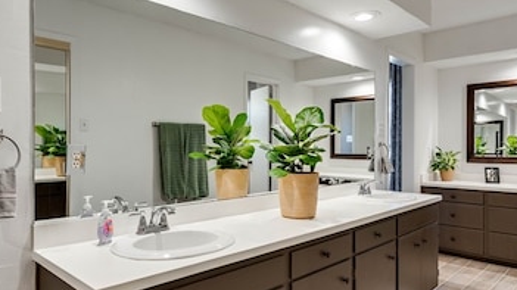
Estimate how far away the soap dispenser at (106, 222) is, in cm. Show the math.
Edge pixels: (105, 200), (105, 244)
True size: about 18.3 cm
Size in pixels = 244 - 200 = 44 px
Focal length: about 390 px
Distance = focal length * true size / size in pixels = 390 * 18.3 / 44 = 162.2 cm
